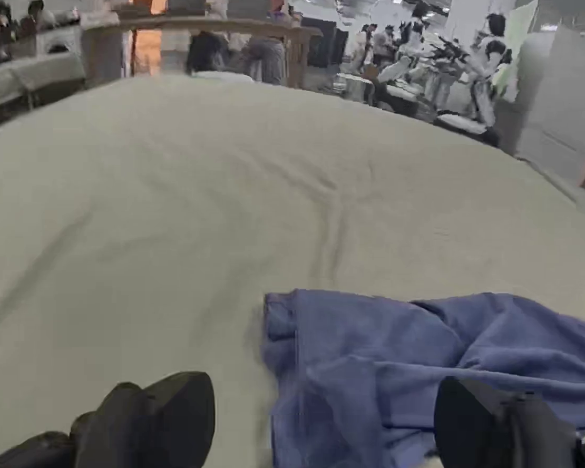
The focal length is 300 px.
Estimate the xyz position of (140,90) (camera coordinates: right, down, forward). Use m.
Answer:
(-0.462, -0.427, 0.770)

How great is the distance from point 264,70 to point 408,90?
2.049 metres

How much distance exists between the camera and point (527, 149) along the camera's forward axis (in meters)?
2.475

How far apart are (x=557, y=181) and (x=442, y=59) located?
2816mm

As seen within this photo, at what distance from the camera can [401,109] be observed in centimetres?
332.6

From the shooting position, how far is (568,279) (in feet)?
1.012

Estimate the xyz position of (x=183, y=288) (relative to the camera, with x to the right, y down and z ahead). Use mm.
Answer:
(-83, 40, 216)

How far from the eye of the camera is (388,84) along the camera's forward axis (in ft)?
10.944

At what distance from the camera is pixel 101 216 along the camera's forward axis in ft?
0.878

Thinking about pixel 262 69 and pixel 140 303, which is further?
pixel 262 69

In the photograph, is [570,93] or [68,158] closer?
[68,158]

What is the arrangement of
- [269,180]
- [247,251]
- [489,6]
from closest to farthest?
[247,251]
[269,180]
[489,6]

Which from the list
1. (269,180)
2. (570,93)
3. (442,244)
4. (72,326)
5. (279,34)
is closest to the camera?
(72,326)

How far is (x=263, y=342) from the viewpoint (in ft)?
0.614

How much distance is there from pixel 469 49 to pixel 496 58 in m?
0.294

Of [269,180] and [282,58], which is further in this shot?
[282,58]

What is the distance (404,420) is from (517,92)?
12.856 feet

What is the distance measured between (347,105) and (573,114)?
120.99 inches

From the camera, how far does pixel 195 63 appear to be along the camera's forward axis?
223.4 cm

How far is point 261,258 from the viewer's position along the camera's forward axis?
256mm

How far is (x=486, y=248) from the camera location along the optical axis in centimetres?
33.3

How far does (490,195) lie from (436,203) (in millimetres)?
192

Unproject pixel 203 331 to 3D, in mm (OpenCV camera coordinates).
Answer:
(-60, 64, 188)
